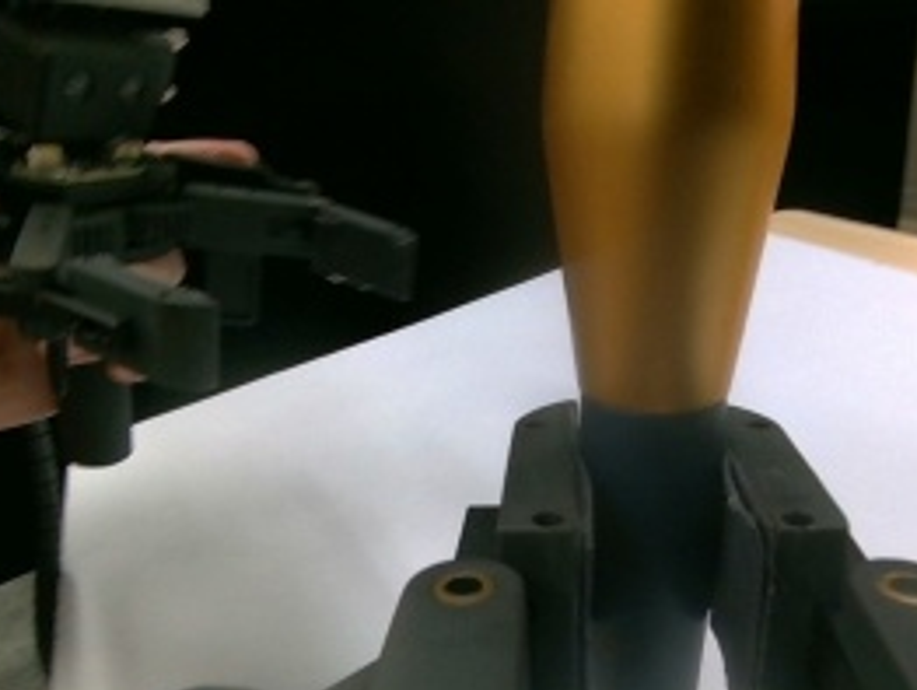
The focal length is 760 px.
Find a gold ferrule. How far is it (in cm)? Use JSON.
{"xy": [670, 85], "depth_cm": 5.8}
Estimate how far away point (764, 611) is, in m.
0.072
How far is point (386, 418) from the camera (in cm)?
43.7
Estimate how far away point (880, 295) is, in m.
0.461
